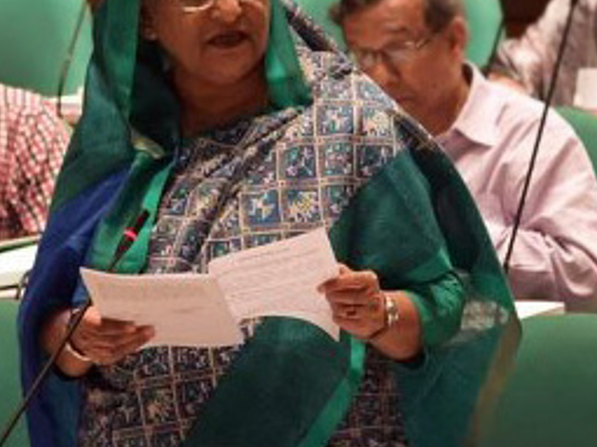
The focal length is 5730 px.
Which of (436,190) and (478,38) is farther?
(478,38)

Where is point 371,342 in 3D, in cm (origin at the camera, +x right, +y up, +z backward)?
(8, -12, -595)

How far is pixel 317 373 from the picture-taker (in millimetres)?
6064

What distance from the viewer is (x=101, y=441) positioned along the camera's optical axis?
20.2 ft

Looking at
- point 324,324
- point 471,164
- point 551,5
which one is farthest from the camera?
point 551,5

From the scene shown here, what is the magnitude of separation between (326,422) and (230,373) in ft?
0.46

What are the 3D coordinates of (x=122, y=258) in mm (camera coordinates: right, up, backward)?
(-187, -37, -6103)

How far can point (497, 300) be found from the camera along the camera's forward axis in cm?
610

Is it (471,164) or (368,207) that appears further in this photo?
(471,164)

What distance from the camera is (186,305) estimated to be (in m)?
5.63

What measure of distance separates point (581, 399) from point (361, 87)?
1.88ft

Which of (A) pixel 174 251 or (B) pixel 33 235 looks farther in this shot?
(B) pixel 33 235

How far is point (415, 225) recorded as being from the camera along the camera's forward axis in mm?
5972

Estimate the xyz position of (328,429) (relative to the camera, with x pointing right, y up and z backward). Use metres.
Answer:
(0.03, -0.22, -6.05)

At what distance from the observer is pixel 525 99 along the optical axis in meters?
8.19

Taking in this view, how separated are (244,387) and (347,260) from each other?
202 mm

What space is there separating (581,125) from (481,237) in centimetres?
202

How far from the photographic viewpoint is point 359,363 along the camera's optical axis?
603 cm

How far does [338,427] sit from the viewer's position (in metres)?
6.06

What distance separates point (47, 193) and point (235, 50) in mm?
2881

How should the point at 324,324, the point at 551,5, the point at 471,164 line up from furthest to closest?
the point at 551,5 > the point at 471,164 > the point at 324,324

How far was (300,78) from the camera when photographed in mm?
6144

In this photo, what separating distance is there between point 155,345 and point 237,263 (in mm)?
336
